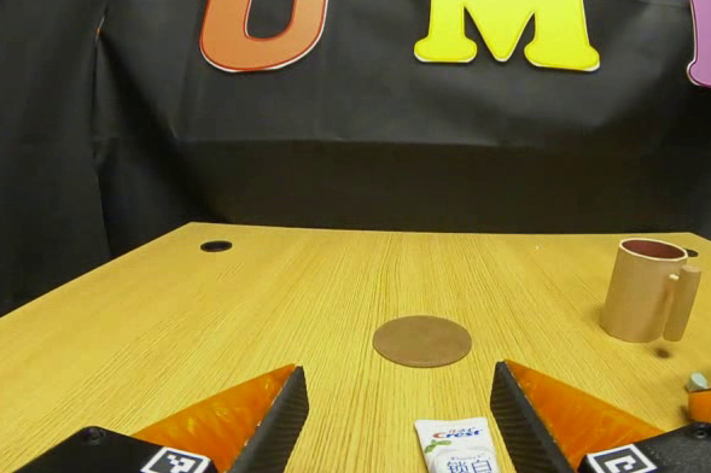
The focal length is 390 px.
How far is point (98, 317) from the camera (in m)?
0.290
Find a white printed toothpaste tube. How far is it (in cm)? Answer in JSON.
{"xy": [454, 438], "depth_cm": 19.1}
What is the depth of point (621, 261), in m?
0.306
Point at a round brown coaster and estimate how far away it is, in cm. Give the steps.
Location: (423, 342)
Edge pixels: (373, 341), (471, 341)
Span in pixels = 471 - 373 = 98 px
True span: about 8.3 cm
Distance from the camera = focal length * true span / span in pixels = 390 * 8.3 / 98 = 33.0 cm
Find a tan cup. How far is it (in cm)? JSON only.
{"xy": [653, 287], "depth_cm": 27.7}
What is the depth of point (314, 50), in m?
0.642
